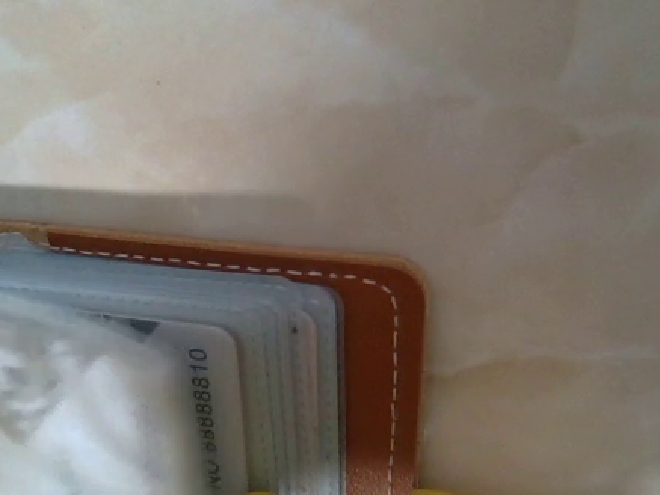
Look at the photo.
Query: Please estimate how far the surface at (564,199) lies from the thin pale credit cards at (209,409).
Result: around 5.4 centimeters
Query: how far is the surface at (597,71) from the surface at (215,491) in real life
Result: around 7.5 centimeters
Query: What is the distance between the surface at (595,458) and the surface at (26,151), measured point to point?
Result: around 9.5 centimeters
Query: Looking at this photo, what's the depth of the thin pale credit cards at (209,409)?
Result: around 8.1 centimeters
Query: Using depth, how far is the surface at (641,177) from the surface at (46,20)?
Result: around 7.8 centimeters
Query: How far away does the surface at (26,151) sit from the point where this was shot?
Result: around 9.1 centimeters
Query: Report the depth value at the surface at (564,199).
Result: around 7.1 centimeters
